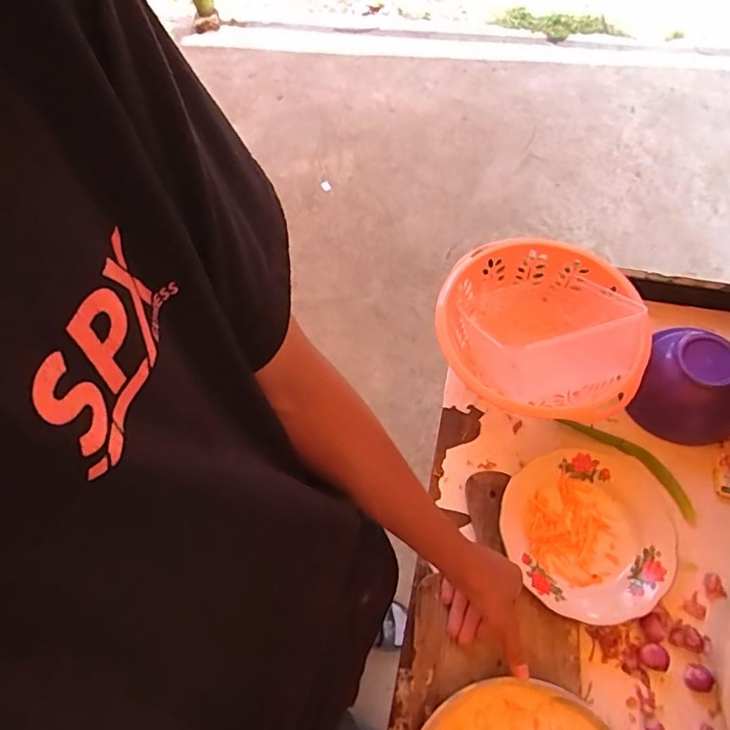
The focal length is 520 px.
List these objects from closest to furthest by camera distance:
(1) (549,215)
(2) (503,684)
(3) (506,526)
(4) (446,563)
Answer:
(4) (446,563), (2) (503,684), (3) (506,526), (1) (549,215)

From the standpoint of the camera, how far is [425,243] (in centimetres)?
168.4

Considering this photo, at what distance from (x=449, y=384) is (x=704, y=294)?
361 millimetres

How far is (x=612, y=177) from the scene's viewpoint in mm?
1765

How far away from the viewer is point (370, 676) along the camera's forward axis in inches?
46.08

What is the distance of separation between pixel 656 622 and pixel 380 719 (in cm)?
82.9

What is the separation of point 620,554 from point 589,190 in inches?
59.21

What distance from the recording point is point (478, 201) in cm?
170.1

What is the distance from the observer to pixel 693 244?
1.586 meters

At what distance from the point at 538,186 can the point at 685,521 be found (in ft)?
4.804

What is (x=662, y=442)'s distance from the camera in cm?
64.8

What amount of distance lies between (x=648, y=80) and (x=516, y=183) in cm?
66.5

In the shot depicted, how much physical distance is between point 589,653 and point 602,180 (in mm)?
1653

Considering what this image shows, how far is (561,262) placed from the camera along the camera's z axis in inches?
27.00

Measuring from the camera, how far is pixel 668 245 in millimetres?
1628

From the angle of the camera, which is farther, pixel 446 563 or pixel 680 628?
pixel 680 628

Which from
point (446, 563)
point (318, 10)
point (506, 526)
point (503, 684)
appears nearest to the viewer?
point (446, 563)

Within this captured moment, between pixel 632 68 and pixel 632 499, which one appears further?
pixel 632 68

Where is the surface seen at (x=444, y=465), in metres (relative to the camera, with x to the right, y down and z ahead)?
(0.099, 0.125, 0.645)

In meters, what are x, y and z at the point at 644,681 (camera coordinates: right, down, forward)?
(0.284, 0.322, 0.527)

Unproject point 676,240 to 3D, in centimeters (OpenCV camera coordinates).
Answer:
(97.6, -39.1, 162.2)

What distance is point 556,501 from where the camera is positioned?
60.7 centimetres

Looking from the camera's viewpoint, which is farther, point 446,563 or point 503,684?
point 503,684
